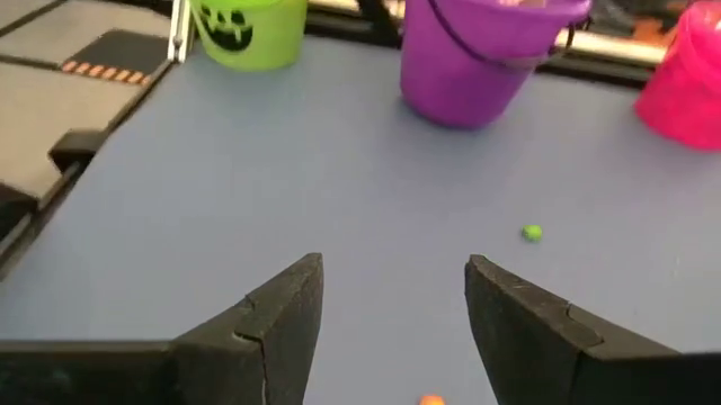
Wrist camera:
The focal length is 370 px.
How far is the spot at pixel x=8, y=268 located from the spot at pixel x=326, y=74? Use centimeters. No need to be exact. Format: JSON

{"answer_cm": 32}

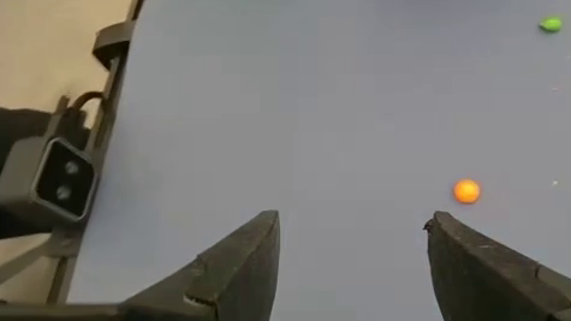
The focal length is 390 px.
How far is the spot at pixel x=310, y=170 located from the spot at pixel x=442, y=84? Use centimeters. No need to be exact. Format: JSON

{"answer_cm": 12}

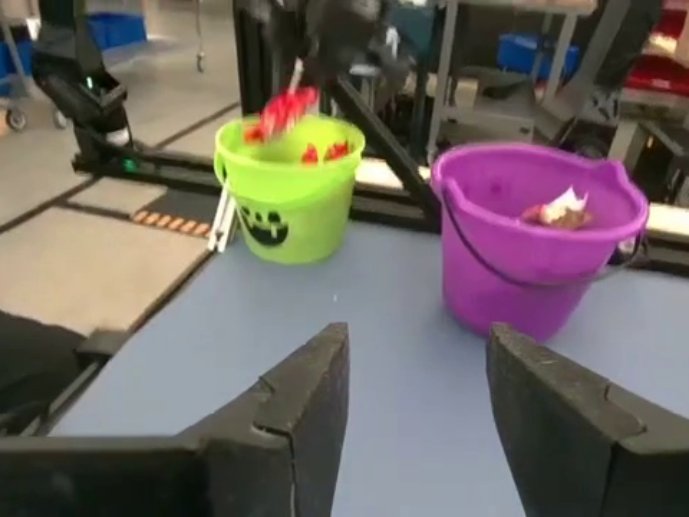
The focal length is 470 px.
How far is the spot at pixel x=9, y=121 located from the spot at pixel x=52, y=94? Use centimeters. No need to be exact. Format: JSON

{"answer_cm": 297}

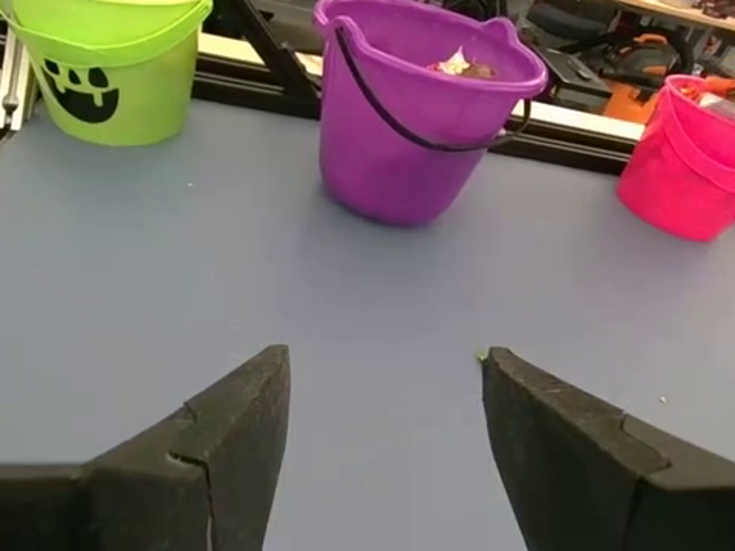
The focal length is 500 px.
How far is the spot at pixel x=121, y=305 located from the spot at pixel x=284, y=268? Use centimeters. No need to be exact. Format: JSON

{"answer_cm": 10}

